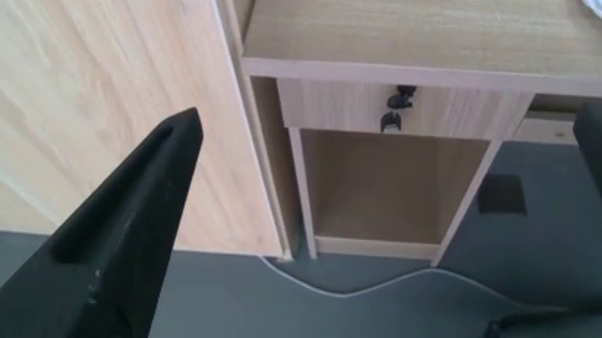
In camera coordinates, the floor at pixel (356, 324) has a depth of 1053 millimeters.
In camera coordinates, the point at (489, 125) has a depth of 567 millimeters.
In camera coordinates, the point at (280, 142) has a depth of 758 millimeters.
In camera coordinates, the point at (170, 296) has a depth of 1115 millimeters.
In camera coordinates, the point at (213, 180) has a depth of 768 millimeters.
